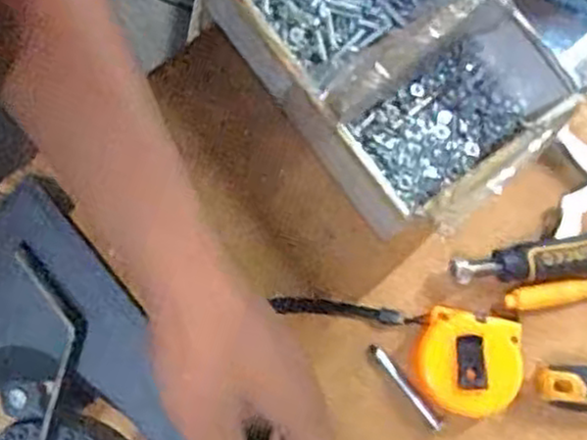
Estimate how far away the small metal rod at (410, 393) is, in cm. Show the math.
Opposite edges: (370, 346), (440, 429)
True span ≈ 7.3 cm
Span in pixels = √((440 - 370)² + (429 - 346)²) = 109 px
Focal length ≈ 730 px
Depth = focal length × true span / span in pixels = 730 × 7.3 / 109 = 48.9 cm
